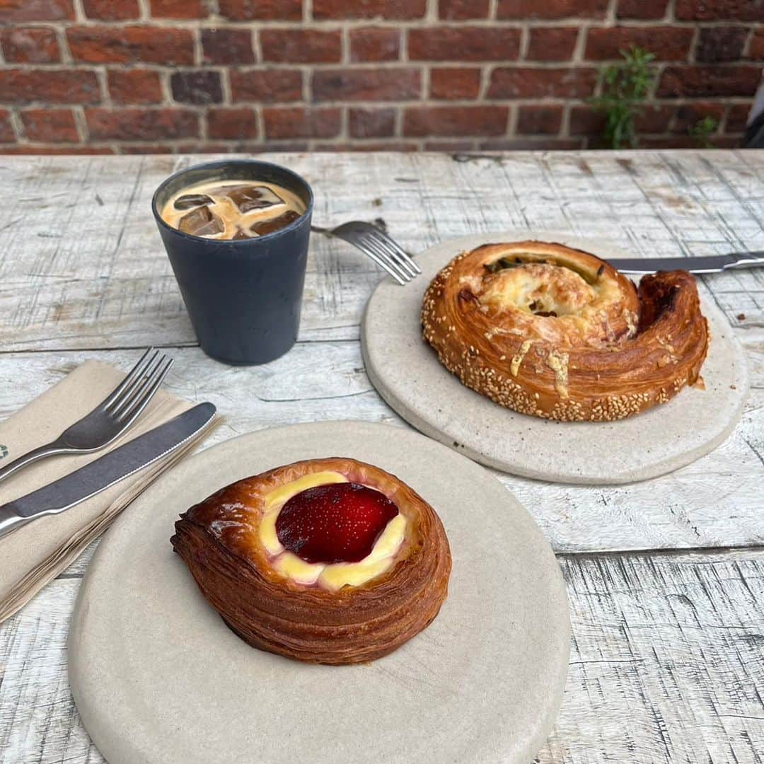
the fork seen at (x=375, y=248) to the pastry seen at (x=564, y=331) dist ... 13.5 cm
the strawberry half seen at (x=334, y=523) to the dark grey cup seen at (x=240, y=270) dist ... 14.7 cm
the surface at (x=749, y=230) to the surface at (x=211, y=263) dist ... 34.0 cm
